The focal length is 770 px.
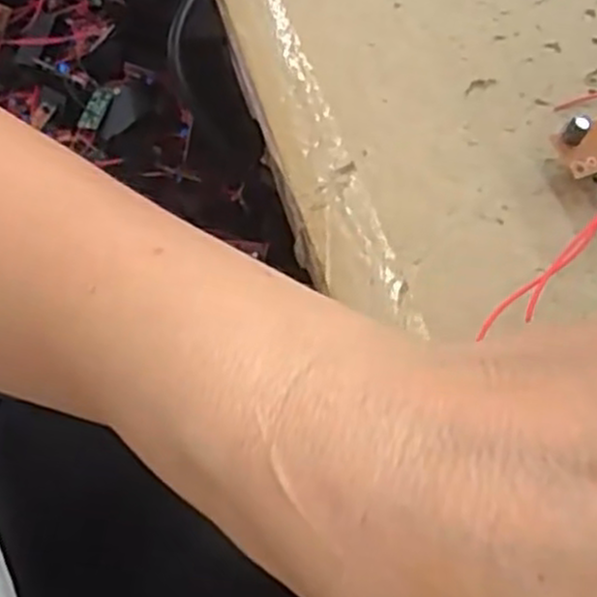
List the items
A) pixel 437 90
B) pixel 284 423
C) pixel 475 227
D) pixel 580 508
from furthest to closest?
pixel 437 90 > pixel 475 227 > pixel 284 423 > pixel 580 508

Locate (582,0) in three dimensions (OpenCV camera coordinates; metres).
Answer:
(0.102, -0.107, 0.270)

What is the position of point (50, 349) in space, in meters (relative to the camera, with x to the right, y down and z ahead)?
(-0.051, 0.011, 0.169)

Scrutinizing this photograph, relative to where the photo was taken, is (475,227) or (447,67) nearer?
(475,227)

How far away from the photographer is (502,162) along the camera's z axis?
0.785ft

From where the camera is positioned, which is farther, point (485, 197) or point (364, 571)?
point (485, 197)

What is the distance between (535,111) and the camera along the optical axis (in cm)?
24.8

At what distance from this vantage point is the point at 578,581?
0.104m

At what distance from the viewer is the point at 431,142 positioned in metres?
0.244

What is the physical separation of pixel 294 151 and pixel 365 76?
1.53 inches

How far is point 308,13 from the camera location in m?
0.279

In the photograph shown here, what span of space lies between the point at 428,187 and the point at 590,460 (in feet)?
0.456

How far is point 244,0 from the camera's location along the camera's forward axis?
0.285 m

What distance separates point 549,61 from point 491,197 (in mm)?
62

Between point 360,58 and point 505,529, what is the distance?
19.5 cm

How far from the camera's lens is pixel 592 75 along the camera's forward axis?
25.2 cm

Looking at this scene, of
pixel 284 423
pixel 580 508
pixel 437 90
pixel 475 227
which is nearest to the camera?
pixel 580 508

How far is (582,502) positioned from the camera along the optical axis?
0.108 metres

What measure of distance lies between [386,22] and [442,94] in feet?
0.128

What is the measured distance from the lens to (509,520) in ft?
0.365

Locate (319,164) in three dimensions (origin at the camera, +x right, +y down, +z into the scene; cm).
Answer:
(0.7, -4.2, 24.5)

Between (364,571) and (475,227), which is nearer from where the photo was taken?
(364,571)

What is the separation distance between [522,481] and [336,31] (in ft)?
0.657
